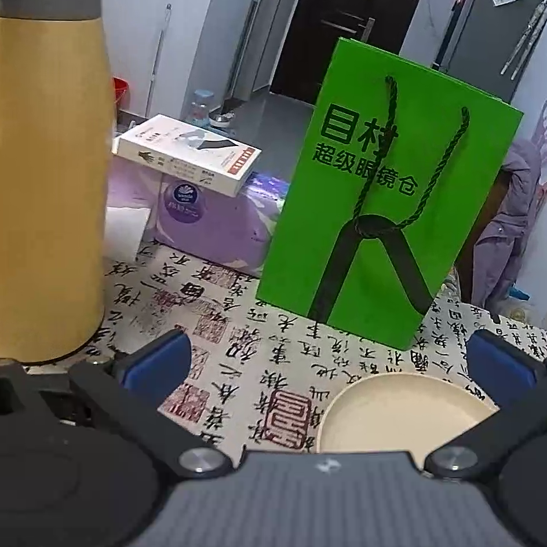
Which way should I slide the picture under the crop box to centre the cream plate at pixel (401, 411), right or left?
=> Left.
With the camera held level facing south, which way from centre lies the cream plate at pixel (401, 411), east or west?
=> West.
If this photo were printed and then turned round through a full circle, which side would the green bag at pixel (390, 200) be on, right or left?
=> Right.
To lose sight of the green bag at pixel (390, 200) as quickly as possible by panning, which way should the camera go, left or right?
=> Left.
